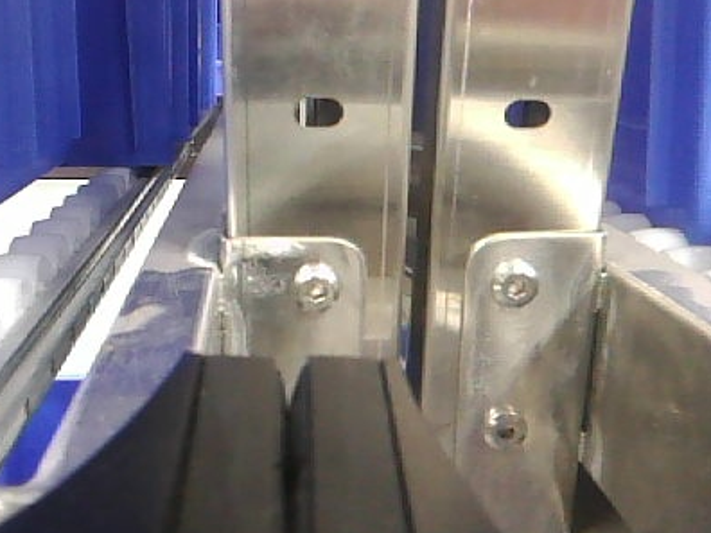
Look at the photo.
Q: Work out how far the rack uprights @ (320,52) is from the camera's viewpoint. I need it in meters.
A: 0.217 m
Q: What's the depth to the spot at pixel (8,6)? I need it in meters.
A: 0.397 m
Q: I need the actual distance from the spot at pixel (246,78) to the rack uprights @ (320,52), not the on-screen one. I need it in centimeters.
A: 1.9 cm
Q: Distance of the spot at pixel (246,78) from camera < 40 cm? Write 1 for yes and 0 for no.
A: 1
